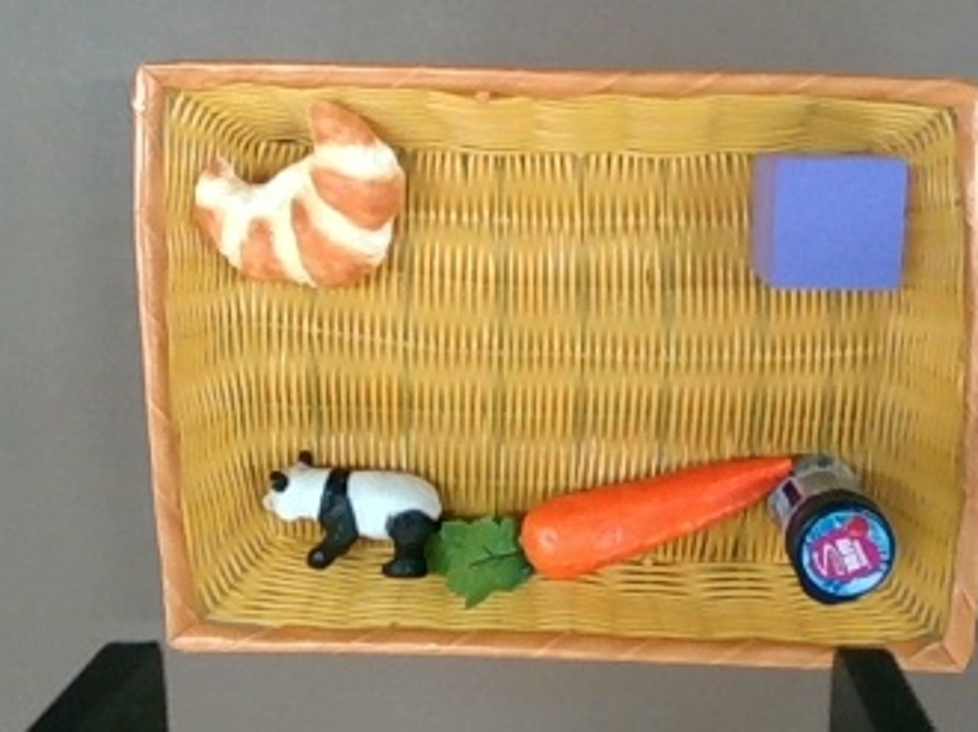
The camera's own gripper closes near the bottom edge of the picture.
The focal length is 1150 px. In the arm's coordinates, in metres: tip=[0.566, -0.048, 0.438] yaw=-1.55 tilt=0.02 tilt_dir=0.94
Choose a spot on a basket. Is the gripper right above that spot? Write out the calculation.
Basket: at (564, 330)
Spot straight below the gripper: (562, 336)
Offset right in the image ≈ 0.001 m
Offset up in the image ≈ 0.003 m
Image right, in the arm's axes = (cos(yaw), sin(yaw)) = (cos(-1.55), sin(-1.55)) = (0.021, -1.000)
Image up, in the arm's axes = (-sin(yaw), cos(yaw)) = (1.000, 0.021)
Move = offset right × image right + offset up × image up = 0.001 × (0.021, -1.000) + 0.003 × (1.000, 0.021) = (0.003, -0.001) m
Goal = tip + move = (0.566, -0.048) + (0.003, -0.001) = (0.569, -0.049) m
Distance to move = √(0.003² + (-0.001)²) = 0.003 m
Lined up (within 0.02 m)? 0.003 < 0.02, so yes
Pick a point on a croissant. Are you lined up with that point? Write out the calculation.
Croissant: at (318, 223)
Spot straight below the gripper: (562, 336)
Offset right in the image ≈ -0.115 m
Offset up in the image ≈ 0.062 m
Image right, in the arm's axes = (cos(yaw), sin(yaw)) = (cos(-1.55), sin(-1.55)) = (0.021, -1.000)
Image up, in the arm's axes = (-sin(yaw), cos(yaw)) = (1.000, 0.021)
Move = offset right × image right + offset up × image up = -0.115 × (0.021, -1.000) + 0.062 × (1.000, 0.021) = (0.060, 0.116) m
Goal = tip + move = (0.566, -0.048) + (0.060, 0.116) = (0.626, 0.068) m
Distance to move = √(0.060² + 0.116²) = 0.131 m
Lined up (within 0.02 m)? 0.131 ≥ 0.02, so no
